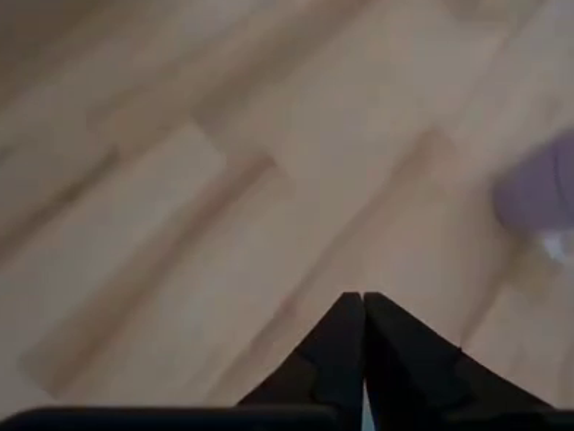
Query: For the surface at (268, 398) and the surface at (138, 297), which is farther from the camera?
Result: the surface at (138, 297)
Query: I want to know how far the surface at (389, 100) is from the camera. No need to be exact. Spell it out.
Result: forty centimetres
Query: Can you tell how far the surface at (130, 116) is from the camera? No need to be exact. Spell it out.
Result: thirty-two centimetres
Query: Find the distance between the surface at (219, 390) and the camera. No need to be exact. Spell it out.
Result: thirty centimetres
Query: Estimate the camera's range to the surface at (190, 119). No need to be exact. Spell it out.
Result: thirty-four centimetres
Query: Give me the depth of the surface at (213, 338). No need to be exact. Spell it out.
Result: thirty-one centimetres
